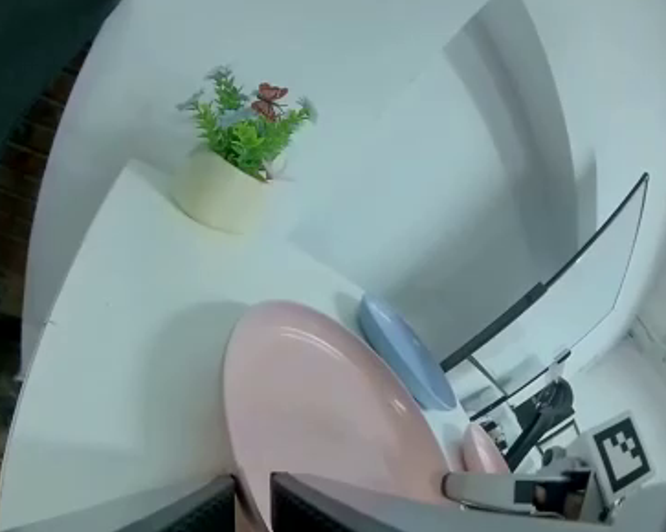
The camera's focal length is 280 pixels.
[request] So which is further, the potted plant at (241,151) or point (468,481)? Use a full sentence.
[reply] Of the potted plant at (241,151) and point (468,481), the more remote from the camera is the potted plant at (241,151).
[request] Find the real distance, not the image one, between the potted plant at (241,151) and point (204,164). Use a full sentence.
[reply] Between the potted plant at (241,151) and point (204,164), the distance is 4.4 cm.
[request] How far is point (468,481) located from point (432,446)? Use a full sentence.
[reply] Point (432,446) lies at a distance from point (468,481) of about 4.5 cm.
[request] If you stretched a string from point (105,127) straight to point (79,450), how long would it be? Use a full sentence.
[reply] Point (79,450) lies at a distance from point (105,127) of about 42.8 cm.
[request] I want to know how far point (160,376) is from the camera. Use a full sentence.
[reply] The z-distance from the camera to point (160,376) is 11.8 cm.
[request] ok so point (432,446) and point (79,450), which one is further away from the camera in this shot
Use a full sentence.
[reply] As for point (432,446) and point (79,450), the farther away is point (432,446).
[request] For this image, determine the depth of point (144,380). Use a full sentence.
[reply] Along the camera's viewing axis, point (144,380) is 10.8 cm out.
